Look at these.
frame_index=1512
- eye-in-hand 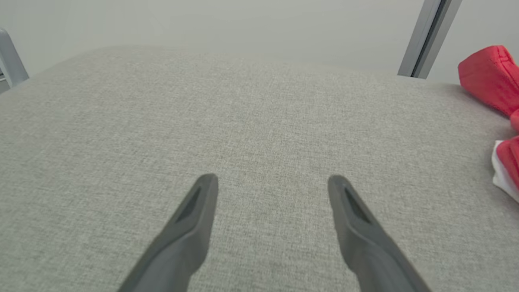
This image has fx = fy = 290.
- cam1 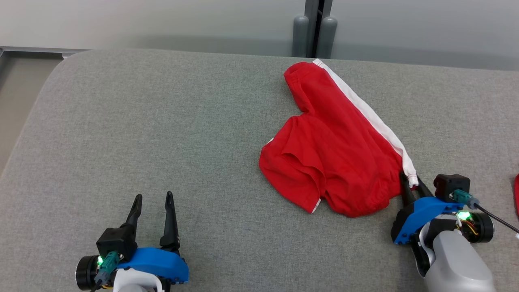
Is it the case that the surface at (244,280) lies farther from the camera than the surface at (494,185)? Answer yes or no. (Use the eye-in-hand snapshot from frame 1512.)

No

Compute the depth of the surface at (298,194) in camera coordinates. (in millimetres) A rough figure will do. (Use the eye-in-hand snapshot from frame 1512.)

180 millimetres

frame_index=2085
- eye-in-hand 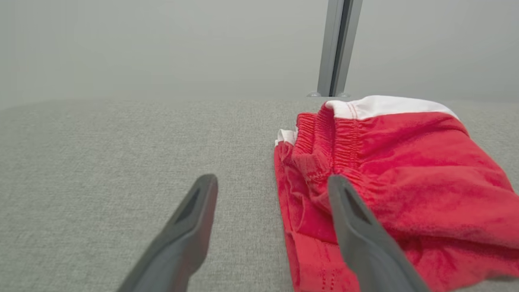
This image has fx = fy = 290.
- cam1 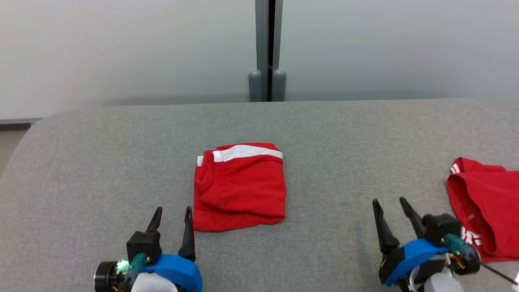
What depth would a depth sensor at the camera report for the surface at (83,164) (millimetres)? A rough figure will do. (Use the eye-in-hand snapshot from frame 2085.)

264 millimetres

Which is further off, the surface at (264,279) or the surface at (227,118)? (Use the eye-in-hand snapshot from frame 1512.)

The surface at (227,118)

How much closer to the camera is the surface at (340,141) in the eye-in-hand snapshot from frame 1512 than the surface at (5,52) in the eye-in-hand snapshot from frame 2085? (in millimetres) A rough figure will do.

421 millimetres

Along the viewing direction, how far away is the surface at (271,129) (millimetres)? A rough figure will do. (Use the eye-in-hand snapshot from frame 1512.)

233 millimetres

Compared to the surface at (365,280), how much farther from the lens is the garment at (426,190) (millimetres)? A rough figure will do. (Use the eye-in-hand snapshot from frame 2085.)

87 millimetres

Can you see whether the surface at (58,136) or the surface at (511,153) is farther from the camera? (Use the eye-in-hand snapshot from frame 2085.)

The surface at (58,136)

